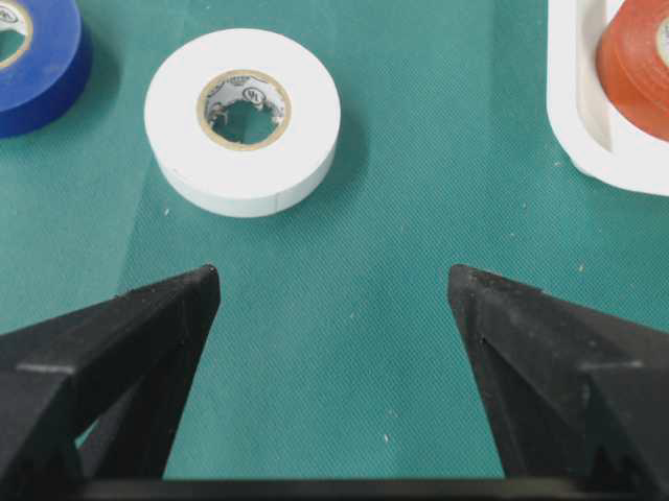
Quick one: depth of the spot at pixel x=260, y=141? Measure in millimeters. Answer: That's 281 millimeters.
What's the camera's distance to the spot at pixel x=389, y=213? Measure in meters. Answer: Approximately 0.275 meters.
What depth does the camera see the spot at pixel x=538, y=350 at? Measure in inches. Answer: 4.0 inches or so.
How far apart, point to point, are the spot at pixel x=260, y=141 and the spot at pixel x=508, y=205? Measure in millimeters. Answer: About 106 millimeters apart.
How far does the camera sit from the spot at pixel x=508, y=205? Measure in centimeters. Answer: 28.0 centimeters or so.
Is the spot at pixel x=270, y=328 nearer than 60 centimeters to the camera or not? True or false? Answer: True.
